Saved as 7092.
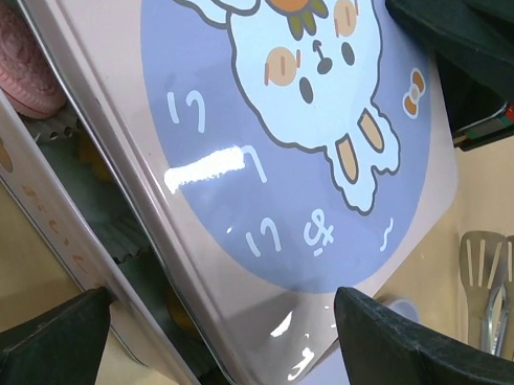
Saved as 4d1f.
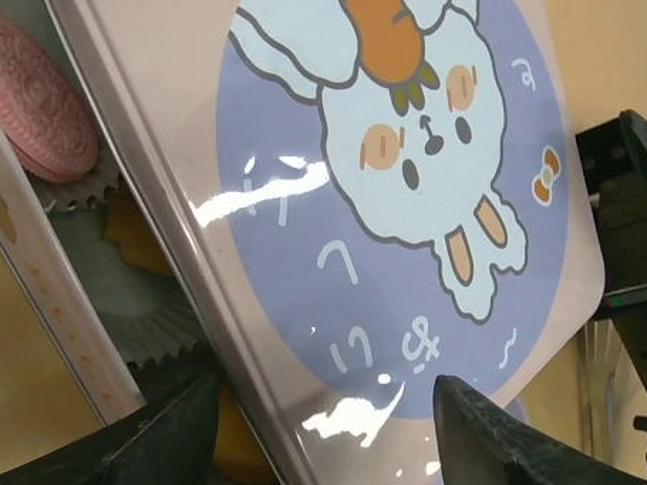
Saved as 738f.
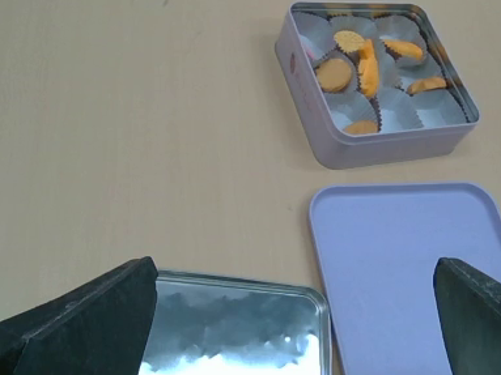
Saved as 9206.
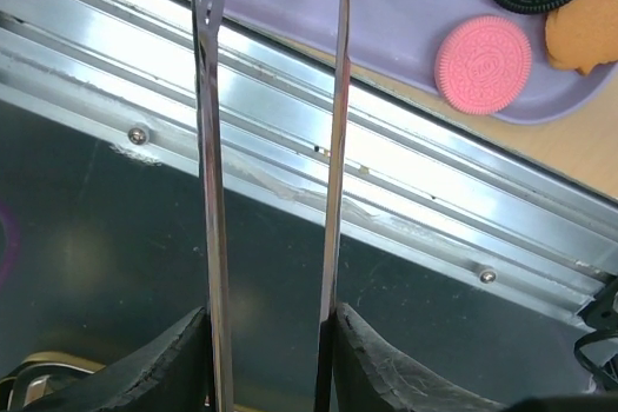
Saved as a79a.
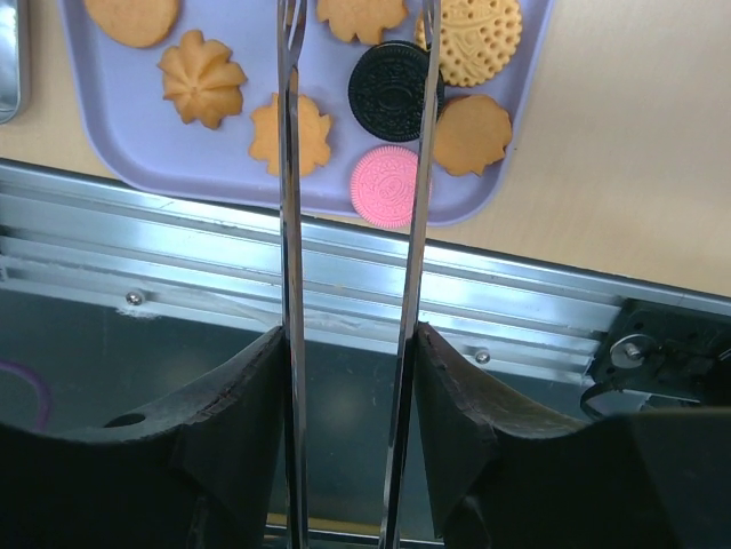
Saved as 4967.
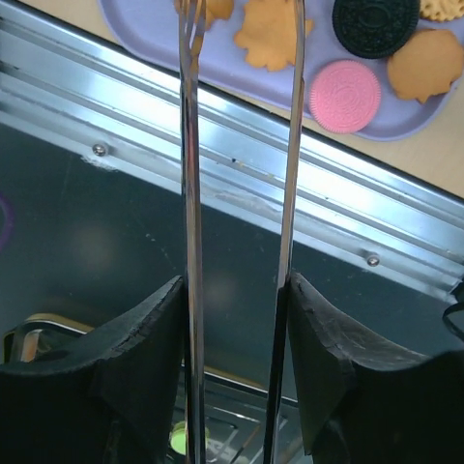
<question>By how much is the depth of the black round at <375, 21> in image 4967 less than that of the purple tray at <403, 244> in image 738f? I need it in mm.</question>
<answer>303 mm</answer>
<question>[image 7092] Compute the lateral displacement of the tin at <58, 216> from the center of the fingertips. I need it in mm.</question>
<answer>51 mm to the left</answer>
